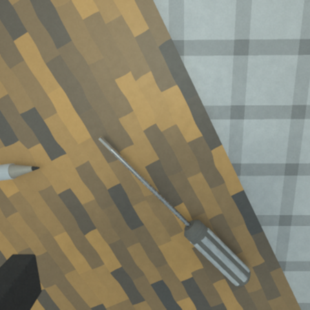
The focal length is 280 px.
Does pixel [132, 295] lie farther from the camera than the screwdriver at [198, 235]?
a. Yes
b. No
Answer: a
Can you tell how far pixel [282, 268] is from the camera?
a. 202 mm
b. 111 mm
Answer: a
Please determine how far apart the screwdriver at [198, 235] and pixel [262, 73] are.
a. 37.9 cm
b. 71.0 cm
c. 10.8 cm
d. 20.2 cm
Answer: c
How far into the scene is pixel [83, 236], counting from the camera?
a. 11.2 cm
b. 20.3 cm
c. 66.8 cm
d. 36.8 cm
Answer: b
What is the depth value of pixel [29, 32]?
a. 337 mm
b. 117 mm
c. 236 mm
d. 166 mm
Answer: d
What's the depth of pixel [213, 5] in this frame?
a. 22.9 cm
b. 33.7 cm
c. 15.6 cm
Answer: c
